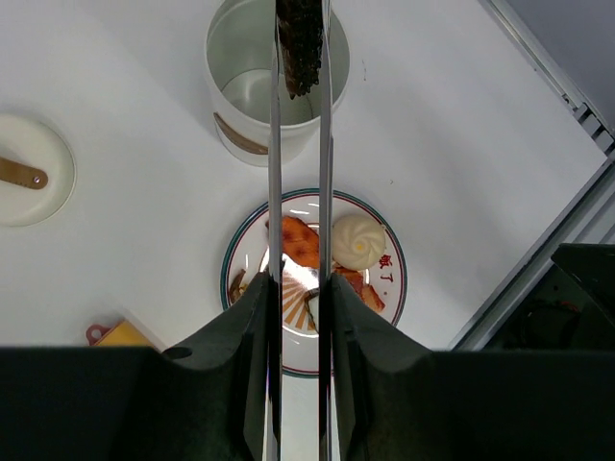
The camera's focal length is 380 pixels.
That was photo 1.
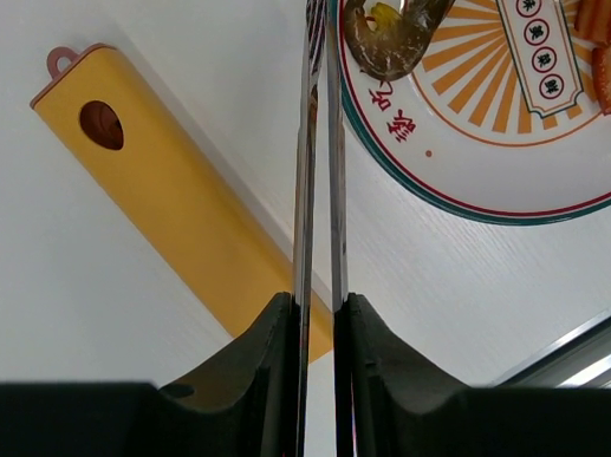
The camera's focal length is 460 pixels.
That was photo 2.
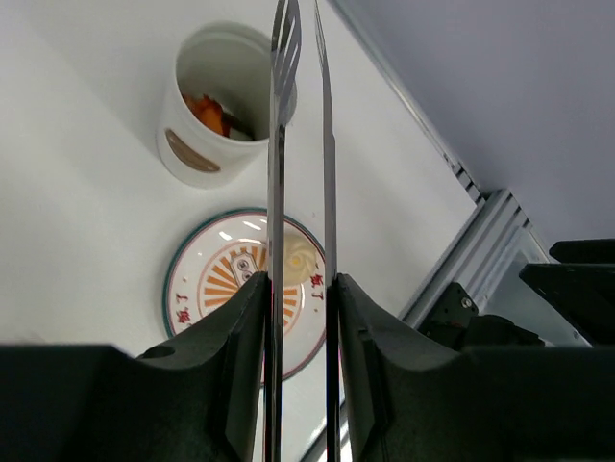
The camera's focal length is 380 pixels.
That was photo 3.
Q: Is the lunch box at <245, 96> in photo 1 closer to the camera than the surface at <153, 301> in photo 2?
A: no
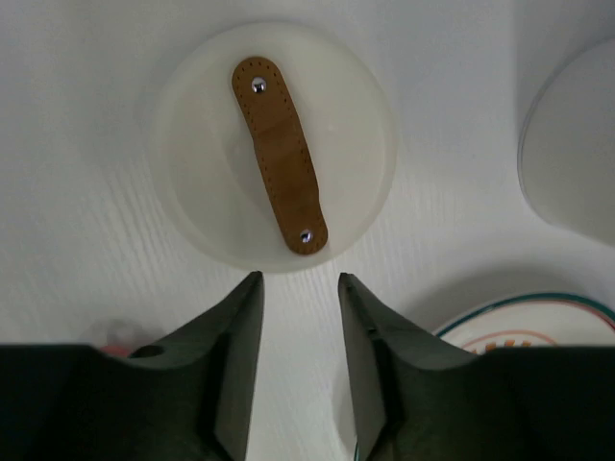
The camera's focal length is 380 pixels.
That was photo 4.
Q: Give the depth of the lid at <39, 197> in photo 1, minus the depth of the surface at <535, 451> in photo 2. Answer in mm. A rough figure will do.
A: 318 mm
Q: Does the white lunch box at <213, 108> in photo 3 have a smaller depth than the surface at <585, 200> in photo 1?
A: yes
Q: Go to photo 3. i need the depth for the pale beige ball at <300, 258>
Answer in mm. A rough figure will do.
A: 418 mm
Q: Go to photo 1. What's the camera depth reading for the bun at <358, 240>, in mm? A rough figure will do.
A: 379 mm
